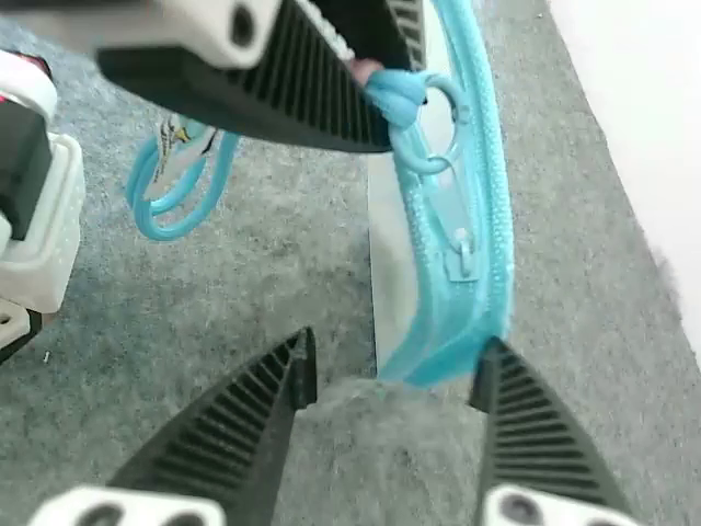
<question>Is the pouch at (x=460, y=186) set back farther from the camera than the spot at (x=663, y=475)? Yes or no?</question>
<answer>no</answer>
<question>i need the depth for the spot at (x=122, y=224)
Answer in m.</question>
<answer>0.265 meters or so.</answer>
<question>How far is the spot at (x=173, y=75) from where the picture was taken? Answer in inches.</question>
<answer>Somewhere near 2.8 inches.</answer>
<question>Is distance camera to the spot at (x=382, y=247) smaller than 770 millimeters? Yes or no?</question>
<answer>yes</answer>
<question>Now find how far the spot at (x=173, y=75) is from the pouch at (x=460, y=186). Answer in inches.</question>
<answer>approx 3.5 inches</answer>
